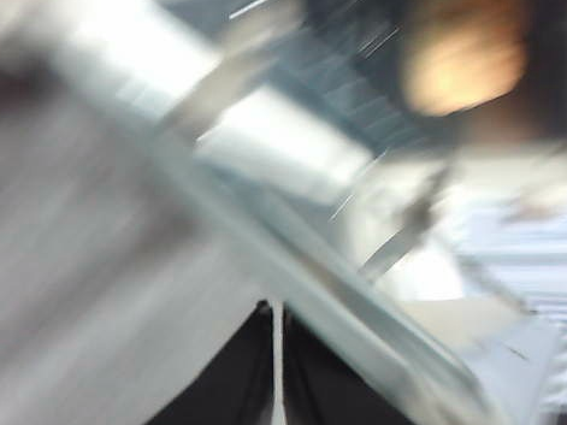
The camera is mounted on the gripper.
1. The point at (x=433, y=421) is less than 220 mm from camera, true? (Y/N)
Y.
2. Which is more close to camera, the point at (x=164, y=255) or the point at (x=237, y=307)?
The point at (x=164, y=255).
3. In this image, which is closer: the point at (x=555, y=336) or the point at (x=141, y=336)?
The point at (x=555, y=336).
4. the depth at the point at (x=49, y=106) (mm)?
Around 209 mm.
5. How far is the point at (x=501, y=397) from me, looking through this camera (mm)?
Around 131 mm.
